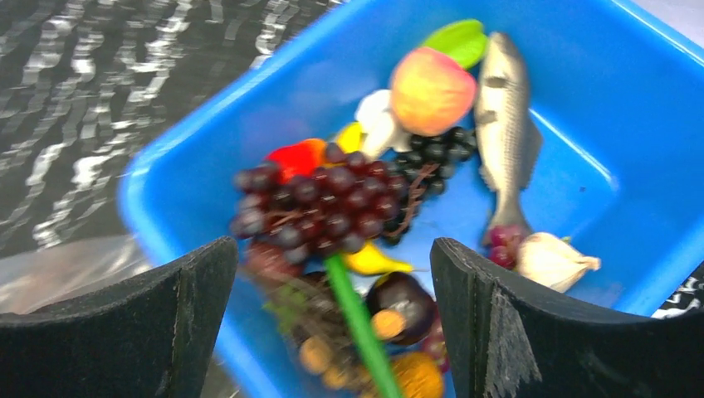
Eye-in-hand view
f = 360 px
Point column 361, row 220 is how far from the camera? 274 mm
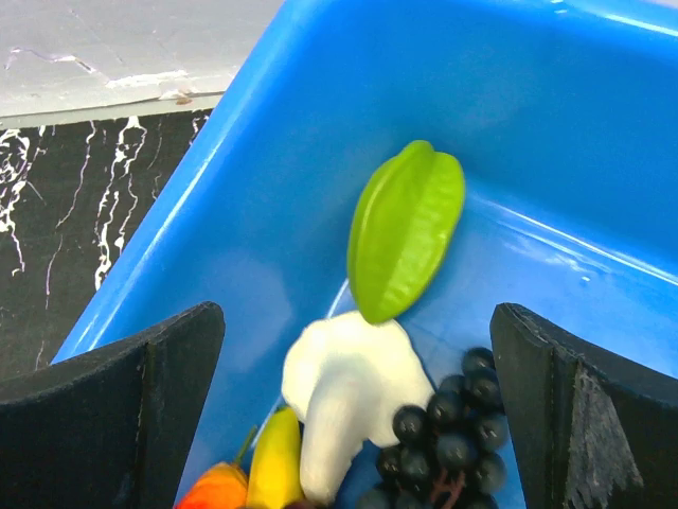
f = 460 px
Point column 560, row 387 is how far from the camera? 92 mm
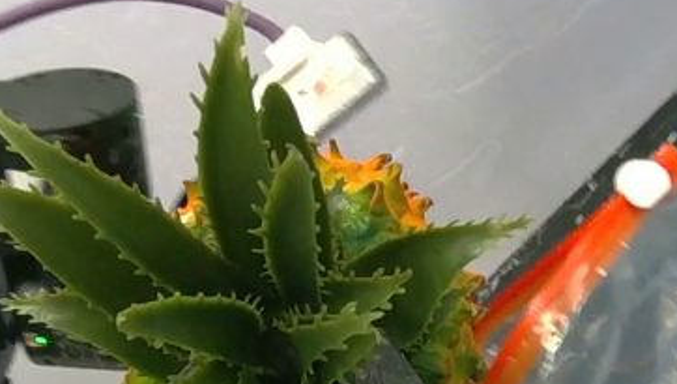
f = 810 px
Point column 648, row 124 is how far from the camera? 773 mm
